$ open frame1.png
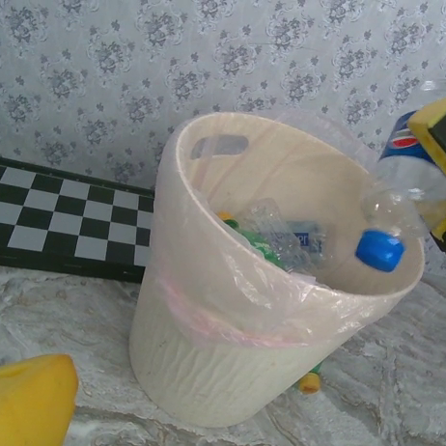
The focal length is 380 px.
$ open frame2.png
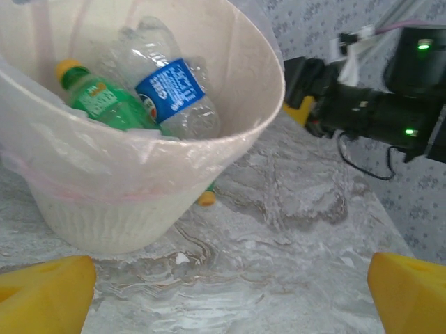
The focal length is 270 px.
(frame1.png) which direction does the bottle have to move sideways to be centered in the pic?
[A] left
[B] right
[A]
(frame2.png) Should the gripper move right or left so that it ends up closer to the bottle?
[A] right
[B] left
[B]
